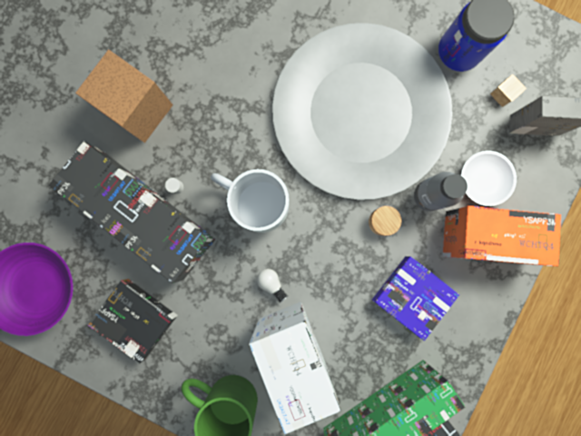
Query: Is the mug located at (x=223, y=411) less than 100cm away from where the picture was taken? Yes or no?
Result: yes
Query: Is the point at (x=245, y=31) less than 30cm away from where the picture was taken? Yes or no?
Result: no
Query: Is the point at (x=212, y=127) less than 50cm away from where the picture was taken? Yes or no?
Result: no
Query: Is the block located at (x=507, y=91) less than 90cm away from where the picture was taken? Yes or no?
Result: yes
